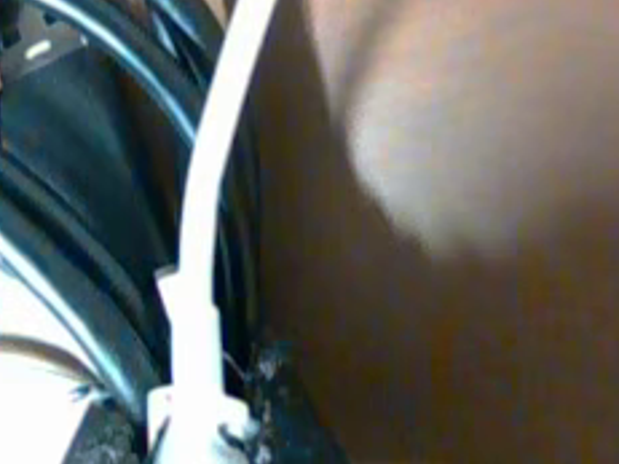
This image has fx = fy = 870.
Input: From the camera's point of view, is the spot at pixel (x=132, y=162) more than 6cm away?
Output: Yes.
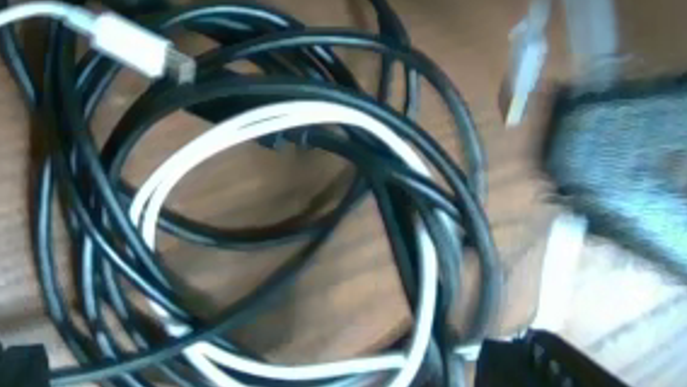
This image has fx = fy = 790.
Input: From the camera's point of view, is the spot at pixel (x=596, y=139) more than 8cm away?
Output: Yes.
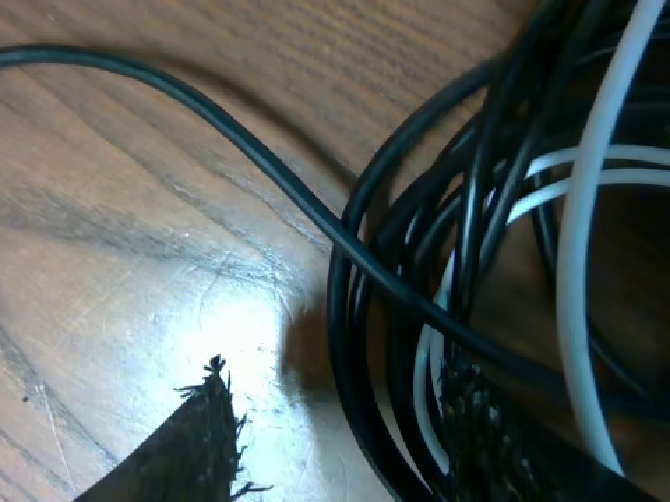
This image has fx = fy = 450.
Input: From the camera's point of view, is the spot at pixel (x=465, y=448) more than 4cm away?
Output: Yes.
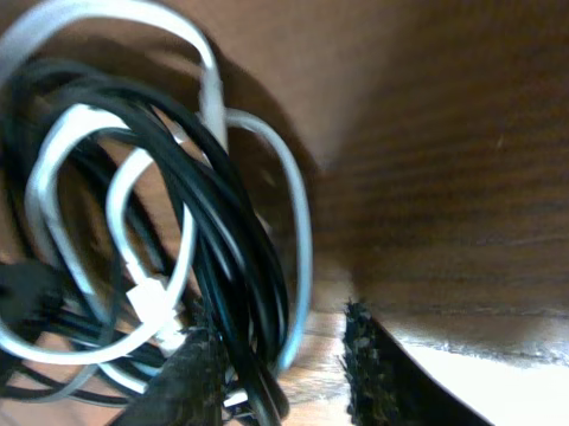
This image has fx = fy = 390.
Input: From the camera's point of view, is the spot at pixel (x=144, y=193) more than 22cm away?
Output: No.
